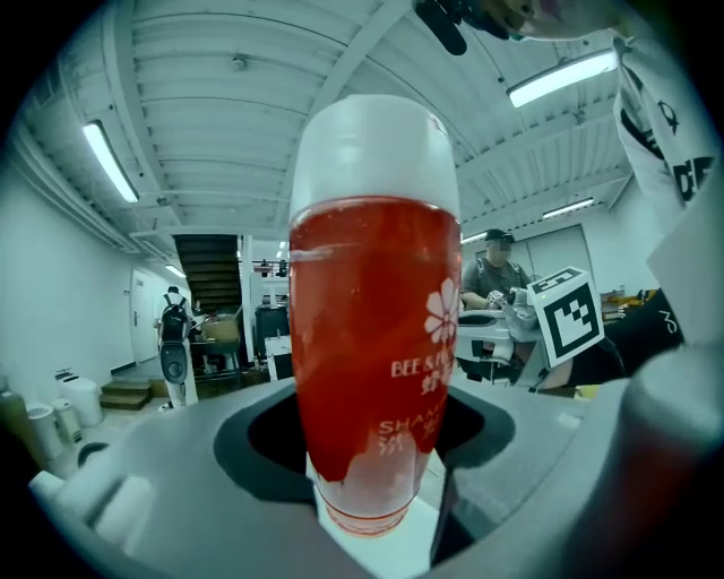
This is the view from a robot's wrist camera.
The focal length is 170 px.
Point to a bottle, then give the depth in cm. (373, 329), 6 cm
